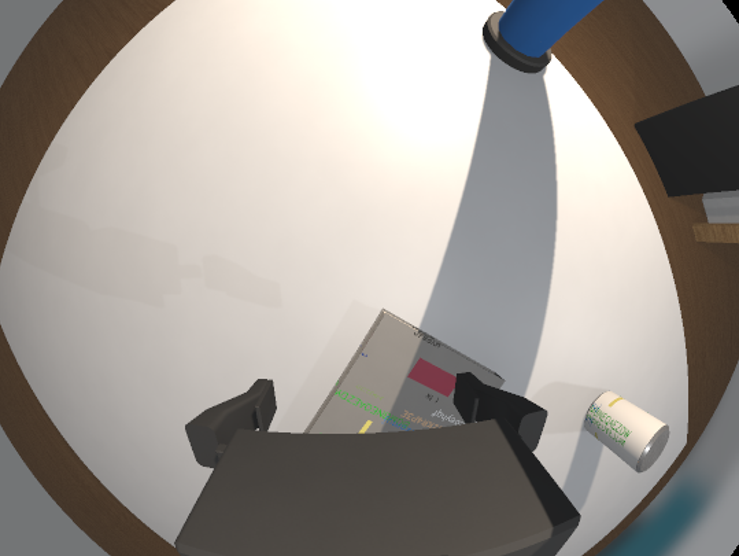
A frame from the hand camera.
The book near (396, 383) and the can near (627, 430) are 11.9 inches apart.
The distance from the point at (257, 135) to the point at (469, 350) is 11.7 inches.
Of the point at (534, 386) and the point at (257, 135), the one farther from the camera is the point at (534, 386).
Seen from the camera, the can near (627, 430) lies at a depth of 8.6 inches.
The estimated depth of the book near (396, 383) from the camera is 9.9 inches.
Weighing the point at (294, 238) against the point at (477, 470) for camera distance, the nearer is the point at (477, 470).
From the viewpoint of this photo, the point at (159, 334) is 9.9 inches away.
The distance from the camera to the point at (469, 350) comes out to 10.8 inches.
